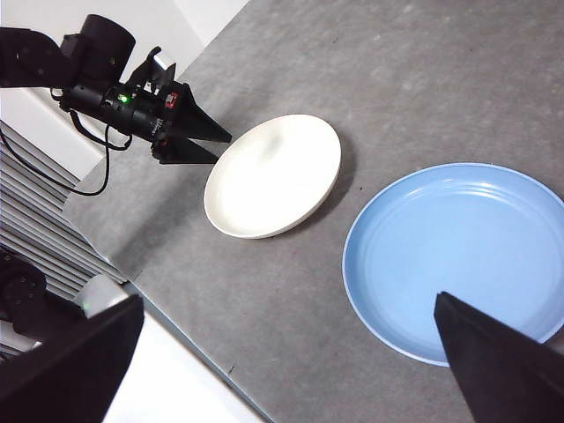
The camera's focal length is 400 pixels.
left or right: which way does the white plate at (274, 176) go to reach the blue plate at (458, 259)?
right
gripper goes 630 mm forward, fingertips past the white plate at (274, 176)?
yes
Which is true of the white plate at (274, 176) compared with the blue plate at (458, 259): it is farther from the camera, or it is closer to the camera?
farther
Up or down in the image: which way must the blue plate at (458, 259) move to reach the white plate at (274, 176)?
up
